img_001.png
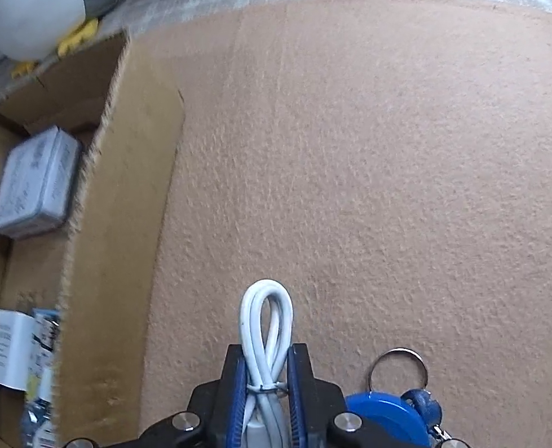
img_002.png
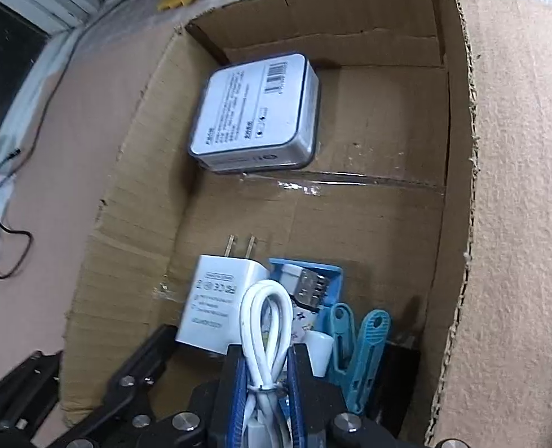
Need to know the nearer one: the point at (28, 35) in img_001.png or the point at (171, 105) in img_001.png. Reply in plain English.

Pretty sure it's the point at (171, 105) in img_001.png.

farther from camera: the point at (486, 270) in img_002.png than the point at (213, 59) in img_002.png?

No

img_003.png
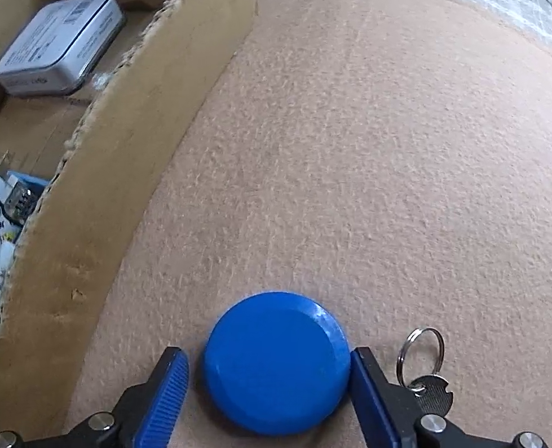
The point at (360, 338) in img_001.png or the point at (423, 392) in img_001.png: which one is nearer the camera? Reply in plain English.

The point at (423, 392) in img_001.png, it seems.

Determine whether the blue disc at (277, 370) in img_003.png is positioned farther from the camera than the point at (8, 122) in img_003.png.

No

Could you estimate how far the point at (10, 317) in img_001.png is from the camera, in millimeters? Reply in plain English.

160 millimeters, roughly.

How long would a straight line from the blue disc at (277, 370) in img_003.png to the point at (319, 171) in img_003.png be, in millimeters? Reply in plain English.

Best guess: 81 millimeters.

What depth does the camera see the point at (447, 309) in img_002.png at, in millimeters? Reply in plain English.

That's 98 millimeters.

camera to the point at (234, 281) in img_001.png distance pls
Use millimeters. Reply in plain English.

The point at (234, 281) in img_001.png sits about 158 millimeters away.

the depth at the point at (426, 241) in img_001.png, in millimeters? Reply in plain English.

141 millimeters.

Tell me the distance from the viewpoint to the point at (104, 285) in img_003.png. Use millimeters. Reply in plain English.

I'd estimate 121 millimeters.

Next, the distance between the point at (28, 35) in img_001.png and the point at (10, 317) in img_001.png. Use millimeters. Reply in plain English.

I'd say 304 millimeters.

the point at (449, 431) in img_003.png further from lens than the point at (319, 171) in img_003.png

No

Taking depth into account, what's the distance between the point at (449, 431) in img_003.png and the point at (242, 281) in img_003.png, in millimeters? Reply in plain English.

Around 90 millimeters, point to point.

